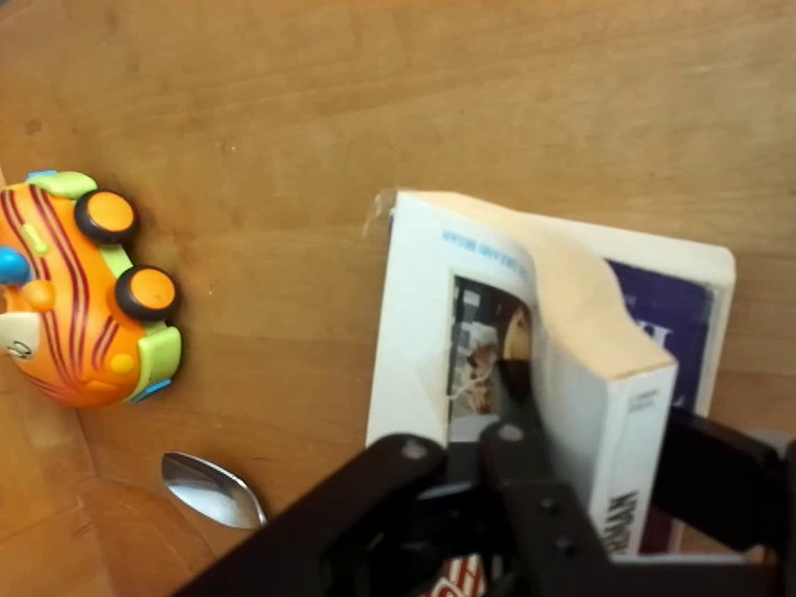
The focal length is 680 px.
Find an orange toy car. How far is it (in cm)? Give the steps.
Position in the image: (73, 295)
Edge pixels: (24, 181), (123, 401)
Size in the image = √((123 − 24)² + (401 − 181)²) = 241 px
Actual size ≈ 11.6 cm
Distance = focal length × actual size / size in the image = 680 × 11.6 / 241 = 32.7 cm
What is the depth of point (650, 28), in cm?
17.7
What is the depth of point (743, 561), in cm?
9.0
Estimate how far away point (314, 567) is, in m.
0.092
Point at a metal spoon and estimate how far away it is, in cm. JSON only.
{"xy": [212, 490], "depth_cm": 35.6}
